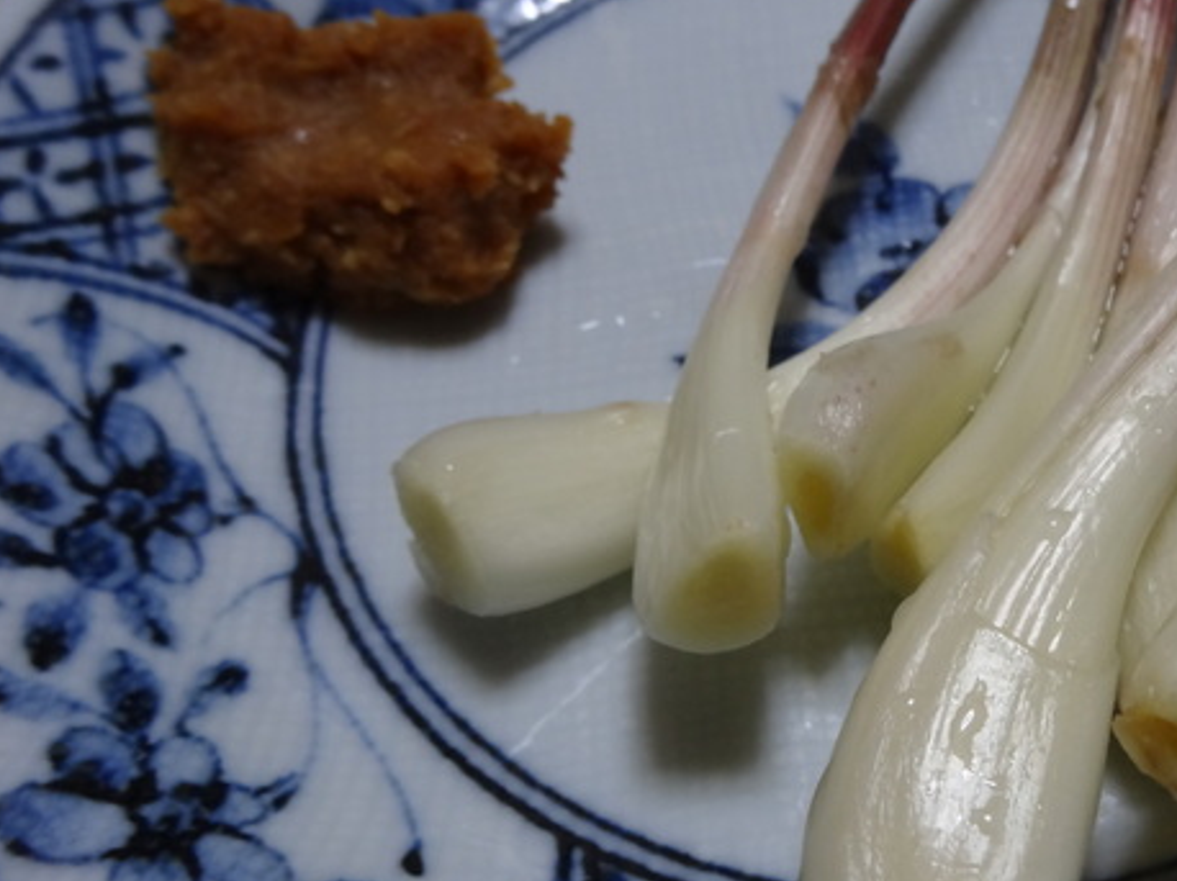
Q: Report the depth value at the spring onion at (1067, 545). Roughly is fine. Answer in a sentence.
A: From the lens, the spring onion at (1067, 545) is about 23 cm away.
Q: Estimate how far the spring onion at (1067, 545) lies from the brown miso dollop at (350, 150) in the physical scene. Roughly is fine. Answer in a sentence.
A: The distance separating the brown miso dollop at (350, 150) and the spring onion at (1067, 545) is roughly 9 cm.
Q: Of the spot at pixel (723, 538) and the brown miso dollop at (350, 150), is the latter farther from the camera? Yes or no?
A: Yes
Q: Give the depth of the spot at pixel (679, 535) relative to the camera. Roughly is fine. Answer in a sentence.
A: Looking through the camera, the spot at pixel (679, 535) is about 23 cm away.
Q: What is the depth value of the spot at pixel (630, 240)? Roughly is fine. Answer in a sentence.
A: The camera's distance to the spot at pixel (630, 240) comes out to 29 cm.
